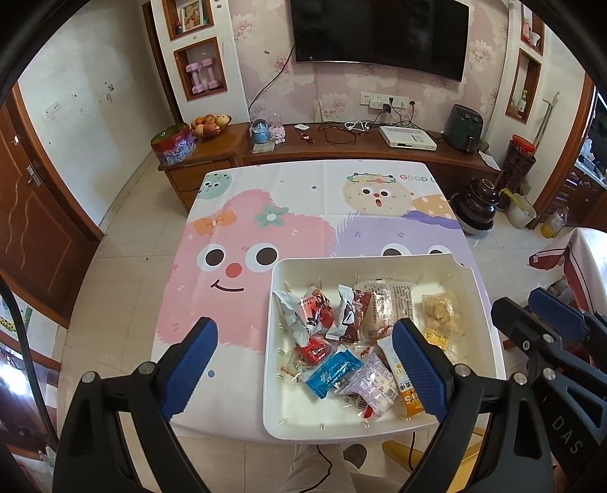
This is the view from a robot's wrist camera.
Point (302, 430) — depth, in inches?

Roughly 9.6 inches.

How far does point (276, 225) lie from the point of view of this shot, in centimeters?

Roughly 49.3 centimeters.

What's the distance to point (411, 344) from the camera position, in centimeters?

Roughly 8.7 centimeters.

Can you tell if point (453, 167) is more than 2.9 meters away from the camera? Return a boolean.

False

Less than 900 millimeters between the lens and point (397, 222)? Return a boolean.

True

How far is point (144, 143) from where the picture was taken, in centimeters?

Roughly 195.1 centimeters.

